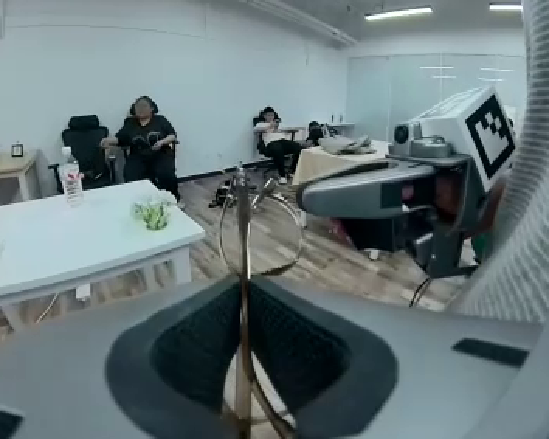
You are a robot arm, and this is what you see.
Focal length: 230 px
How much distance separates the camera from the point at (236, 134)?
351.6 centimetres.
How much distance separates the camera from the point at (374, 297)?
153.8 centimetres.
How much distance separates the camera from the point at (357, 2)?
355.9 centimetres.
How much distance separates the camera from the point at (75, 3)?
125.4 centimetres.
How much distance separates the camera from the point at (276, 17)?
323.1 centimetres.
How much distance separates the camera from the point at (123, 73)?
201.1 centimetres.
